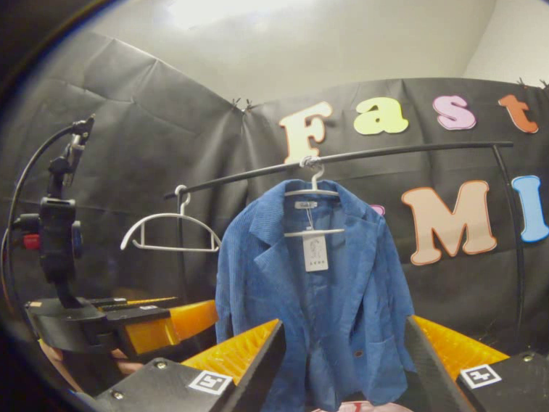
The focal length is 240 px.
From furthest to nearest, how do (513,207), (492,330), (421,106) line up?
(421,106)
(492,330)
(513,207)

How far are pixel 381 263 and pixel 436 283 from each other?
386mm

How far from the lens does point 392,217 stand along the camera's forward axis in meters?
0.741

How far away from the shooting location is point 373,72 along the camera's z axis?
1.111 metres

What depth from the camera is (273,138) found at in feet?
3.603

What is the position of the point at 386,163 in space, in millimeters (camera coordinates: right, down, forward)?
(418, -195, 805)

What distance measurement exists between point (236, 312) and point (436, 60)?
1883mm

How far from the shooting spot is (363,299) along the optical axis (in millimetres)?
433

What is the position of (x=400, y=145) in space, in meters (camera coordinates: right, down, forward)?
(0.489, -0.293, 0.807)

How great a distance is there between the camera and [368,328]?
0.410 meters

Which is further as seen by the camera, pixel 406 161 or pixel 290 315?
pixel 406 161

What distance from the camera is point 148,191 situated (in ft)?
2.181

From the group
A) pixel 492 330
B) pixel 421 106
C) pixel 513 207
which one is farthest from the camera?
pixel 421 106

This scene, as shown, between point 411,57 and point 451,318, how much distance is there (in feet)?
5.723

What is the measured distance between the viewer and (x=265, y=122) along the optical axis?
115.7 centimetres

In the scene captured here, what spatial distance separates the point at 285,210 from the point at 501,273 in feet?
2.679

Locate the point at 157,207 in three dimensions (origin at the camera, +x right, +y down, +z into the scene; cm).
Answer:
(-38.4, -0.5, 68.2)

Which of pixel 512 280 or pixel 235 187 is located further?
pixel 235 187

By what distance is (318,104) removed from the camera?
3.338ft

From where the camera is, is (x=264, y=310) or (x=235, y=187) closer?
(x=264, y=310)

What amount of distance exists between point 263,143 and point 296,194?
2.348 ft

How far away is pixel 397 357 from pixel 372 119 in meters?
1.016

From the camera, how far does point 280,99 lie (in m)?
1.179
